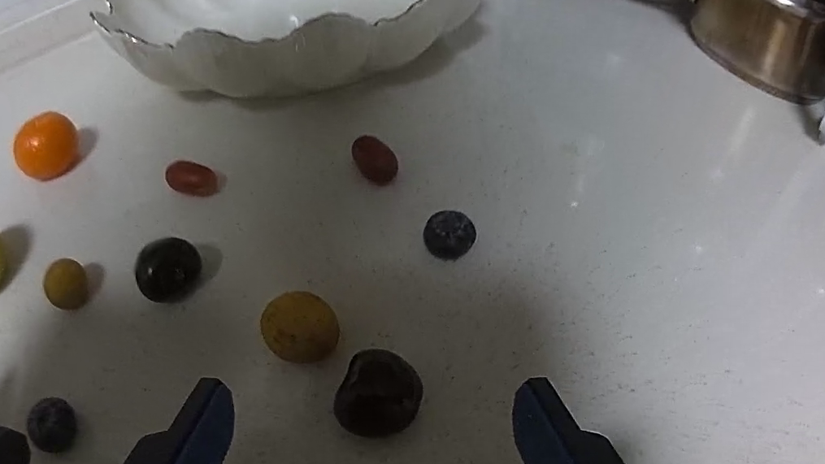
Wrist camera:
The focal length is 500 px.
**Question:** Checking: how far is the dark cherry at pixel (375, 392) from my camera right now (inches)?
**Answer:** 5.9 inches.

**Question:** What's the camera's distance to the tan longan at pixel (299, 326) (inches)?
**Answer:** 6.6 inches.

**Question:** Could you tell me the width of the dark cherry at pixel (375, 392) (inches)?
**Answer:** 1.0 inches.

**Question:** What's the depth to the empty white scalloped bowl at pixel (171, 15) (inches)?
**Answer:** 14.1 inches.

